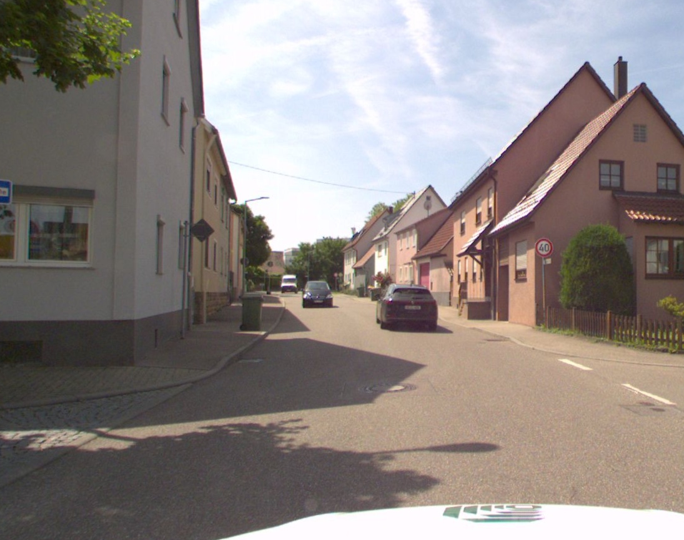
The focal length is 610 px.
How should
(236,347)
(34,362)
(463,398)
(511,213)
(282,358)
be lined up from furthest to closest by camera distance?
1. (511,213)
2. (236,347)
3. (282,358)
4. (34,362)
5. (463,398)

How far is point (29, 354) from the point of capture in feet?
35.7

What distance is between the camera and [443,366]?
1081cm

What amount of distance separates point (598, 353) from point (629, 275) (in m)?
5.27

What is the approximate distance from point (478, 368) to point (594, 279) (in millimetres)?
7402

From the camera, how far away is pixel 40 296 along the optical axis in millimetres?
10827

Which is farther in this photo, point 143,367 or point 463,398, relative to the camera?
point 143,367

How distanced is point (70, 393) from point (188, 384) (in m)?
1.64

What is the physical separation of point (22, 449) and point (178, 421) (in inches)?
59.0

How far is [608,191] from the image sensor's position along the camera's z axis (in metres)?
18.7

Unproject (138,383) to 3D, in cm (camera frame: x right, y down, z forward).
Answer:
(-274, 161, 960)

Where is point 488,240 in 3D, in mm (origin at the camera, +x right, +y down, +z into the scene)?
(6028, -1195, 23923)

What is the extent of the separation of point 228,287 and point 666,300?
93.1 feet

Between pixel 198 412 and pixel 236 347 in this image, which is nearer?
pixel 198 412

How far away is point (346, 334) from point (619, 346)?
312 inches

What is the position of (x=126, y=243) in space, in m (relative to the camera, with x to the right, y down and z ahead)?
(-3.32, -0.43, 11.03)

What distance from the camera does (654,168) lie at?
61.6ft

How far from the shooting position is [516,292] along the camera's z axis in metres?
20.9

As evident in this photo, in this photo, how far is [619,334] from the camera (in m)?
13.4

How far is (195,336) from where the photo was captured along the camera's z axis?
17.6 m

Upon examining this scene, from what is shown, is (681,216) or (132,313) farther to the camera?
(681,216)

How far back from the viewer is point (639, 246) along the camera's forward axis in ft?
57.0

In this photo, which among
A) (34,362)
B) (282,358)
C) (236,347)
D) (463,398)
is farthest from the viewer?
(236,347)
